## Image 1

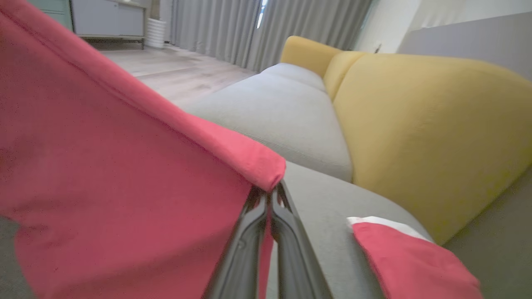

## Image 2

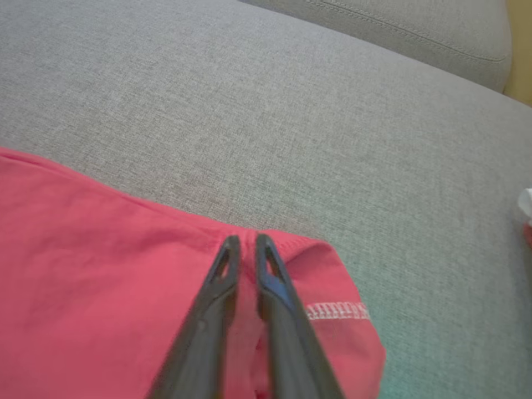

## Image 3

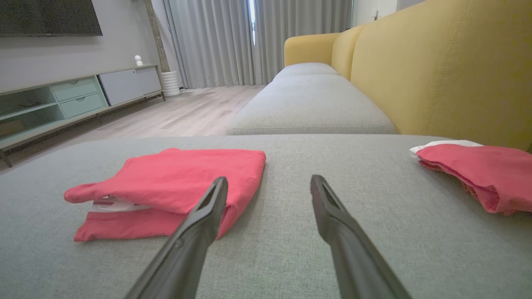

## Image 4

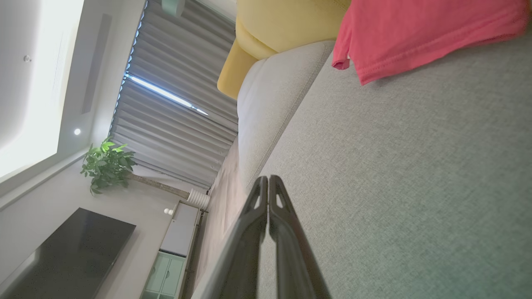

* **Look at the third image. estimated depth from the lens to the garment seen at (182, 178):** 10 in
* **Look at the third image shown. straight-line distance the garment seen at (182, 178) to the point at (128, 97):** 105 in
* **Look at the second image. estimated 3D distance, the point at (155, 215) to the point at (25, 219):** 2 in
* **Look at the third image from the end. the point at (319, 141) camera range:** 7 in
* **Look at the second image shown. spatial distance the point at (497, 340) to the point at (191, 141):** 7 in
